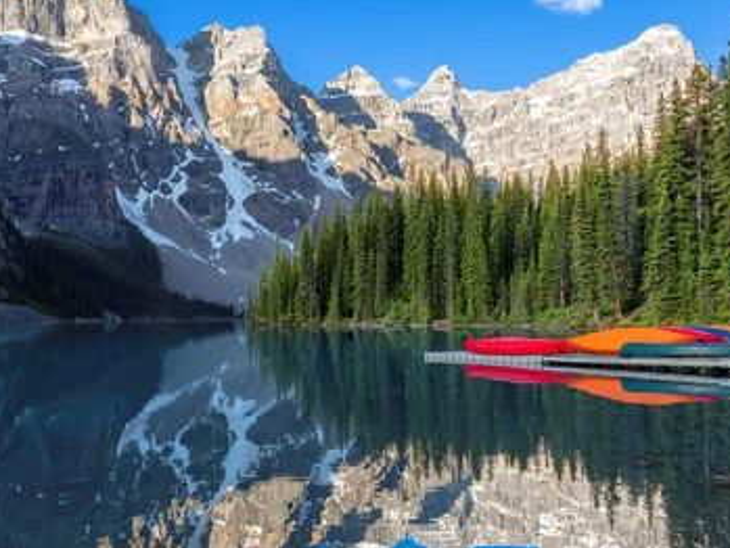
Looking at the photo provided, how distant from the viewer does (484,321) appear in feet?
258

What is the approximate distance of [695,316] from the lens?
4884 cm

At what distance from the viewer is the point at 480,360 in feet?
101

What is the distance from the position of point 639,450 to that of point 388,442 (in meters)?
4.20

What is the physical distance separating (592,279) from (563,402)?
48005 mm

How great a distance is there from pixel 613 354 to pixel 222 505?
22378 mm

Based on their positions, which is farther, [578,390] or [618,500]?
[578,390]

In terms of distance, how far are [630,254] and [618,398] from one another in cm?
4655

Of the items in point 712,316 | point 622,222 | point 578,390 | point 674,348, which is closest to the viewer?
point 578,390

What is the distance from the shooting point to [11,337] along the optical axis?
64.8m

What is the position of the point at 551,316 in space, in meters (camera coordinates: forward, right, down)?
(69.86, 16.80, 3.95)

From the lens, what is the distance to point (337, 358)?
36931 mm

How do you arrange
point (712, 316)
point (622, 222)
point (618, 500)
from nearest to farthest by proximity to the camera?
1. point (618, 500)
2. point (712, 316)
3. point (622, 222)

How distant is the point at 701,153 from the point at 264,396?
40.6 m

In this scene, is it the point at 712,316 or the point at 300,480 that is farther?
the point at 712,316

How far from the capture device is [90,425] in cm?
1560

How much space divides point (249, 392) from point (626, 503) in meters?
15.8

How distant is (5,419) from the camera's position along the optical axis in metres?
16.3

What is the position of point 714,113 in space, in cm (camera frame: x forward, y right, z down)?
(5304, 2345, -1073)

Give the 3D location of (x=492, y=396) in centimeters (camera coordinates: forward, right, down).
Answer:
(2014, 334, 324)

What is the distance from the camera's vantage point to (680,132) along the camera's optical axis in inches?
2096

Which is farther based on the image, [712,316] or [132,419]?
[712,316]

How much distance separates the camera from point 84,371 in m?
30.5
